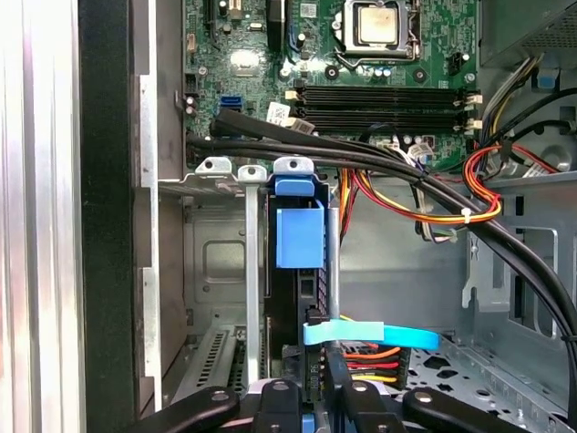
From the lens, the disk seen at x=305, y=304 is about 16 cm away.
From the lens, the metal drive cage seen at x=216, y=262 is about 31 cm away.
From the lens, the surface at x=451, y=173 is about 31 cm away.
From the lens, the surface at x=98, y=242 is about 14 cm away.
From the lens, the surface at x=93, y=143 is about 13 cm away.
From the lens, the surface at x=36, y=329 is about 30 cm away.
